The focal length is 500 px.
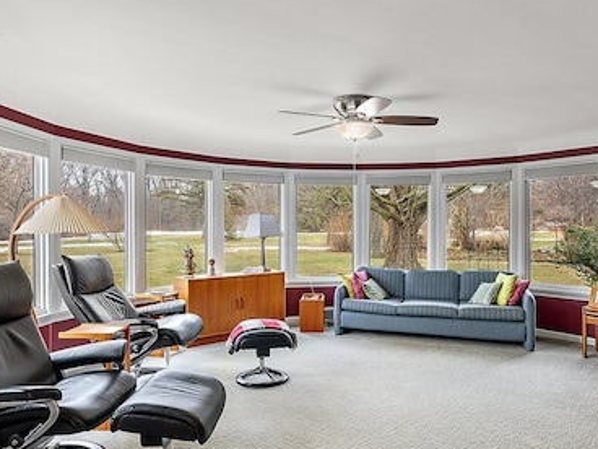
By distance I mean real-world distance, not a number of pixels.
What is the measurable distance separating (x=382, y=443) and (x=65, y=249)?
11.5 ft

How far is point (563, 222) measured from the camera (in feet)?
19.2

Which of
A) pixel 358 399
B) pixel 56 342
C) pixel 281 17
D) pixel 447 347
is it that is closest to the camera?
pixel 281 17

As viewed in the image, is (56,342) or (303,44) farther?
(56,342)

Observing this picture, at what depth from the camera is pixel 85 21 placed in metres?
2.56

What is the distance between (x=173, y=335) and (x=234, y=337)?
1.68 feet

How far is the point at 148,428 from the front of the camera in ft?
7.86

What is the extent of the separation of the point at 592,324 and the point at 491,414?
2404 millimetres

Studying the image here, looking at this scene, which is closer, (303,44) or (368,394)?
(303,44)

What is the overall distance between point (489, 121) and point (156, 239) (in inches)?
153

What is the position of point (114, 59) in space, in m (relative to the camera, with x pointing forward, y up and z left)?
(3.12, 1.01, 1.13)

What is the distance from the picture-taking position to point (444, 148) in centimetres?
645

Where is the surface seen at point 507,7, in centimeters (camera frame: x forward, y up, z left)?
(234, 103, -100)

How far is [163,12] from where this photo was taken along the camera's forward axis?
2457mm

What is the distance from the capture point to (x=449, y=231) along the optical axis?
22.2 ft

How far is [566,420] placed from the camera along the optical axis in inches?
130

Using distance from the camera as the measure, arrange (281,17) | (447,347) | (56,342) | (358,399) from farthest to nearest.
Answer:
(447,347)
(56,342)
(358,399)
(281,17)

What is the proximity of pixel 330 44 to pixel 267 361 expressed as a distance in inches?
126

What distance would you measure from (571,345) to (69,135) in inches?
223

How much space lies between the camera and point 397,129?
17.3ft

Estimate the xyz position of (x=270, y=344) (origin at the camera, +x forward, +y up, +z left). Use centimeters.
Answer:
(424, -103, 24)

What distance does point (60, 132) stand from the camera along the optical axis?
15.4ft

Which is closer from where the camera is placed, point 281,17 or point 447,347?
point 281,17
